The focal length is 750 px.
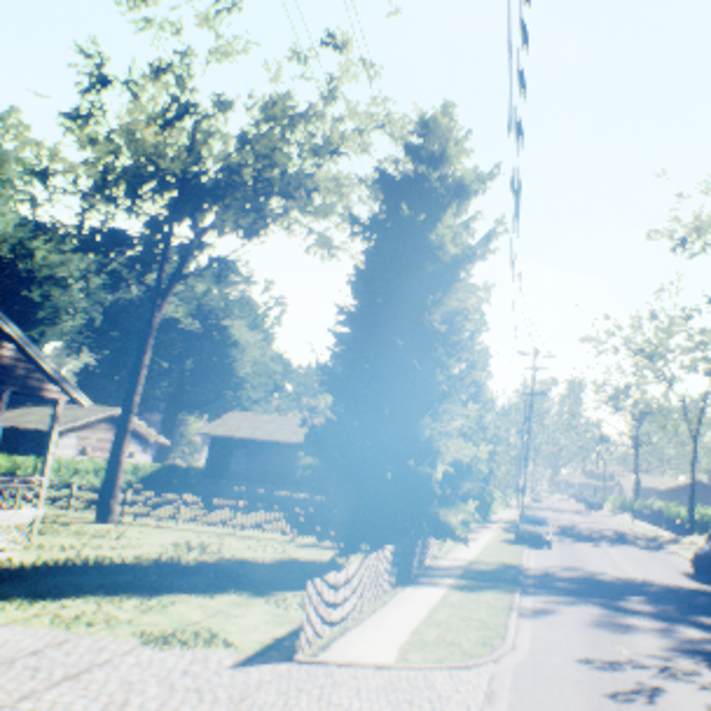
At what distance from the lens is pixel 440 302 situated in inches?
1015

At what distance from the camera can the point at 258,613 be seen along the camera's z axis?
17.1 m

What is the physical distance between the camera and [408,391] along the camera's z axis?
2471 centimetres

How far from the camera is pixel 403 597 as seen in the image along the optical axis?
65.2ft

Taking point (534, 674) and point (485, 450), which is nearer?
point (534, 674)

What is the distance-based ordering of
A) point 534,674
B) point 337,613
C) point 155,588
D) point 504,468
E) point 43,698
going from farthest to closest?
point 504,468
point 155,588
point 337,613
point 534,674
point 43,698

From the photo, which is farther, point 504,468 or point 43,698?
point 504,468

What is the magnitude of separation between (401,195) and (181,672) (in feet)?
62.9

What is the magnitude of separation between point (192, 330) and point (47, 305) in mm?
22634

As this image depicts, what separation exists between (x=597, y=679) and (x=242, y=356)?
218 ft

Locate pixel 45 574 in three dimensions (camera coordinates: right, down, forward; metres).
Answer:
(-7.31, 5.31, 19.94)

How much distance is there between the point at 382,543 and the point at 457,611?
5.15 metres

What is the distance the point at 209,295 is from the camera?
254 feet

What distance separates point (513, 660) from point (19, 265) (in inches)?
1816

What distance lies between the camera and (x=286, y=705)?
1089 cm

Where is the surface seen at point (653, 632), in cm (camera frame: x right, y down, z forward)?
(752, 694, 1795)

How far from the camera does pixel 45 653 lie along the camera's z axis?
12.9 metres

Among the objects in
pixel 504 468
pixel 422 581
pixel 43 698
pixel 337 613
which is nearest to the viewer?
pixel 43 698

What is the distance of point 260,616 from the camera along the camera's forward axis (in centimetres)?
1685

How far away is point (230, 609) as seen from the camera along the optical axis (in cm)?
1736

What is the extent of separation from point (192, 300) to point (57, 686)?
66.5m

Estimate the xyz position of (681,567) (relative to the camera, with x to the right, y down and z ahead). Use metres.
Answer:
(16.11, 10.41, 34.88)

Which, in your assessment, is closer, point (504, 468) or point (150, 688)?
point (150, 688)
